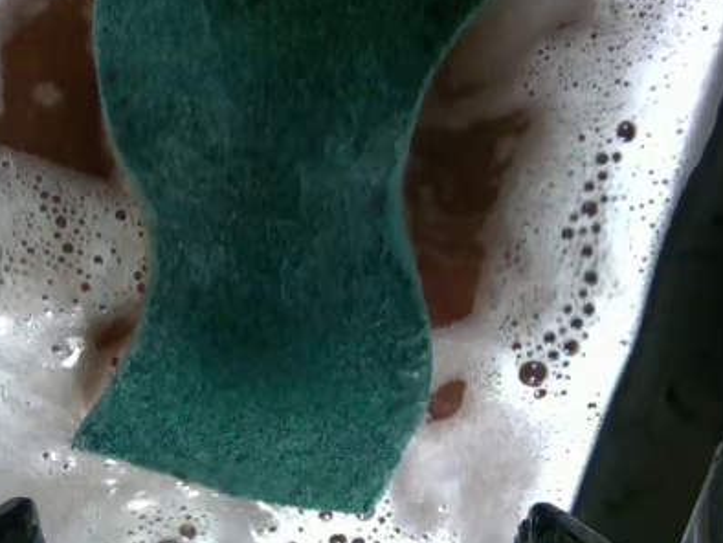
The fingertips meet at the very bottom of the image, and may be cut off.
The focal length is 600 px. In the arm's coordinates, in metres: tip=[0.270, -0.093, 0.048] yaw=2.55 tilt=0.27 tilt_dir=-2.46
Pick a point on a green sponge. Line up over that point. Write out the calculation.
Green sponge: at (263, 402)
Spot straight below the gripper: (267, 461)
Gap right in the image ≈ -0.001 m
Gap up in the image ≈ 0.012 m
Image right, in the arm's axes = (cos(yaw), sin(yaw)) = (cos(2.55), sin(2.55)) = (-0.830, 0.558)
Image up, in the arm's axes = (-sin(yaw), cos(yaw)) = (-0.558, -0.830)
Move = gap right * image right + gap up * image up = -0.001 * (-0.830, 0.558) + 0.012 * (-0.558, -0.830) = (-0.006, -0.011) m
Target = tip + move = (0.270, -0.093) + (-0.006, -0.011) = (0.264, -0.104) m
Length of the move = sqrt((-0.006)^2 + (-0.011)^2) = 0.013 m
Lined up to begin with (within 0.02 m)? 0.013 < 0.02, so yes
